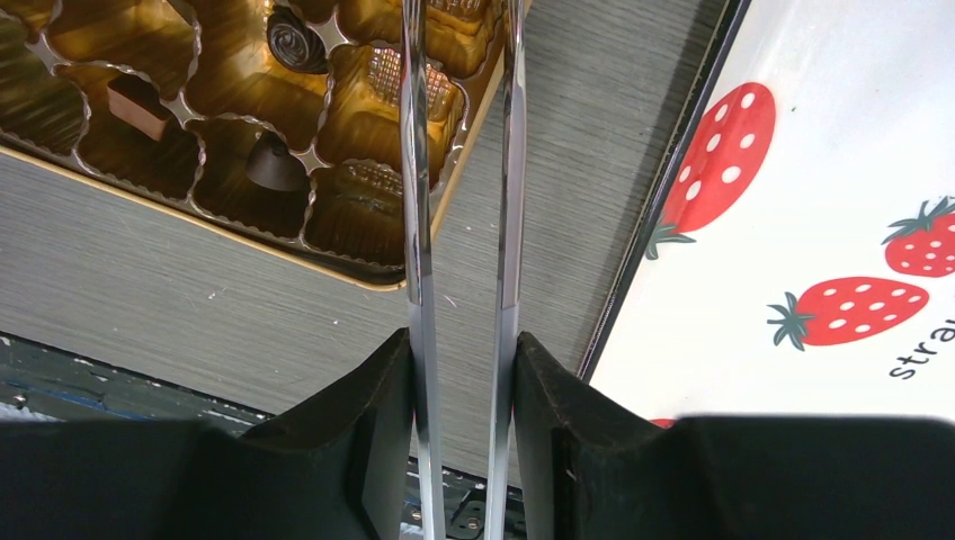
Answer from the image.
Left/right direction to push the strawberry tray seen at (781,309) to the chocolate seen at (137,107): left.
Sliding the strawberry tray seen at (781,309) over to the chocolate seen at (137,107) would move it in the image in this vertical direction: up.
